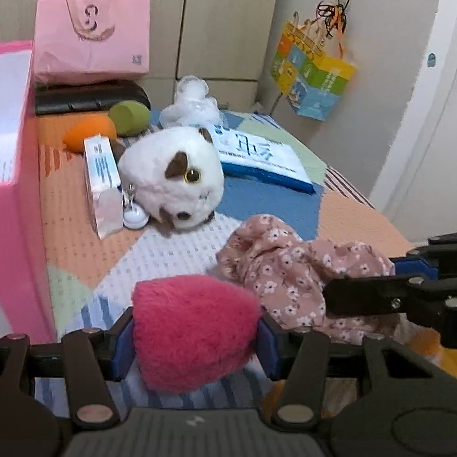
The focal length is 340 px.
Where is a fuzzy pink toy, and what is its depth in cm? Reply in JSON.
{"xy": [195, 323], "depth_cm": 12.7}
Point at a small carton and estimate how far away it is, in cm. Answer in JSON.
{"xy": [101, 169], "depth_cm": 23.5}
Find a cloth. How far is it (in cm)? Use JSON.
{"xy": [264, 256], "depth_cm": 17.7}
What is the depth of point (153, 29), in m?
0.918
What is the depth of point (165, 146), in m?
0.224
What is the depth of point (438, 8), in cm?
47.6
